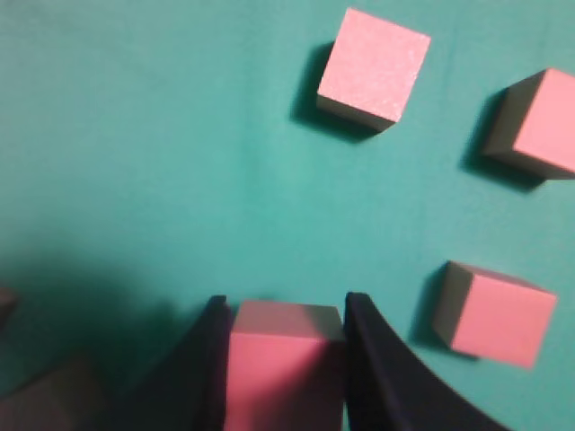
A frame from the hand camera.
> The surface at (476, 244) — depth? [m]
0.185 meters
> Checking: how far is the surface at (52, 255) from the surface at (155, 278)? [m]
0.046 meters
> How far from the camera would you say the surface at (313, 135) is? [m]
0.183 meters
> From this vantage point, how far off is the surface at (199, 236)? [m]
0.187 meters
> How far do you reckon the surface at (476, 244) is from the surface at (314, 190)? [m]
0.071 meters
